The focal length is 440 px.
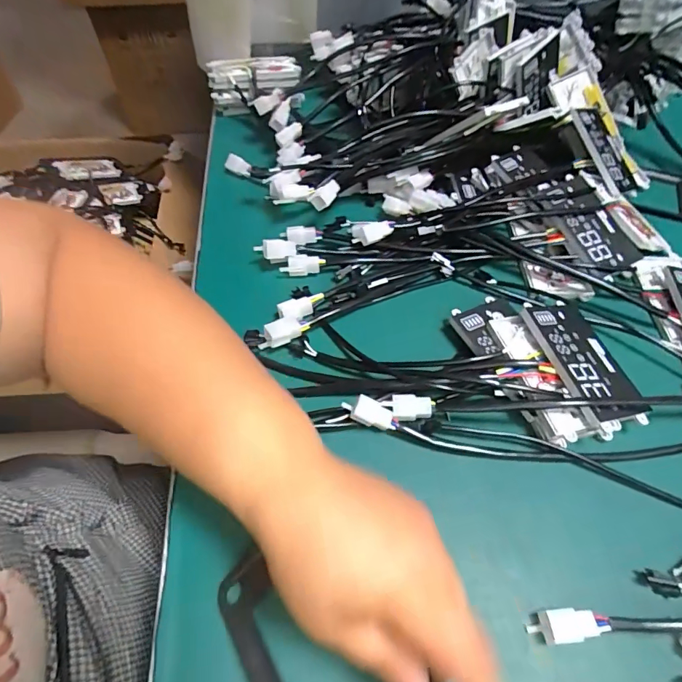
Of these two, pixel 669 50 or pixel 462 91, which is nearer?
pixel 462 91

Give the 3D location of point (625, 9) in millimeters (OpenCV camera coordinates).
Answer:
(358, -418, 550)

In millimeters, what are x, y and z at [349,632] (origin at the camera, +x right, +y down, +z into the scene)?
(4, 127, 191)

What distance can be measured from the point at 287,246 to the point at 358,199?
0.404ft

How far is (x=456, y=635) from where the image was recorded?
17.9 cm

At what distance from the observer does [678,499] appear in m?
0.316

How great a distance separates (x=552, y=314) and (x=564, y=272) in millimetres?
88

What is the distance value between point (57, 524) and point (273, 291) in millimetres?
261

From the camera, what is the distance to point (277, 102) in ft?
1.641

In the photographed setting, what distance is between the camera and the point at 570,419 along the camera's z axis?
326mm

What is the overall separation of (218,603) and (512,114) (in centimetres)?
55.6

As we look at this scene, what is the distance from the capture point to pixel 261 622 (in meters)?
0.263

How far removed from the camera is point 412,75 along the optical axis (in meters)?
0.537

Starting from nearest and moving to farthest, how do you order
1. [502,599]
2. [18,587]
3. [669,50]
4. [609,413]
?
[18,587] < [502,599] < [609,413] < [669,50]

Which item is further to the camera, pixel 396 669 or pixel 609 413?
pixel 609 413

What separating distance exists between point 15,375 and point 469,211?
40.0 centimetres

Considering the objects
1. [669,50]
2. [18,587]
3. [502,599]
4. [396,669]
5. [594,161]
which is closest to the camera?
[396,669]

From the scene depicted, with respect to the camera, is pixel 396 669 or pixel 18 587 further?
pixel 18 587

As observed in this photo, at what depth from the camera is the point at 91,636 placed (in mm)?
283

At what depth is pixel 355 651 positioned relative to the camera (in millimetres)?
194

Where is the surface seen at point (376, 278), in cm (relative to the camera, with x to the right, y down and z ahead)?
(3.5, -6.1, 42.4)

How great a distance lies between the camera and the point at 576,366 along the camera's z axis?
33.9cm

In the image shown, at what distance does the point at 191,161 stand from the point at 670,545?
1.045 m
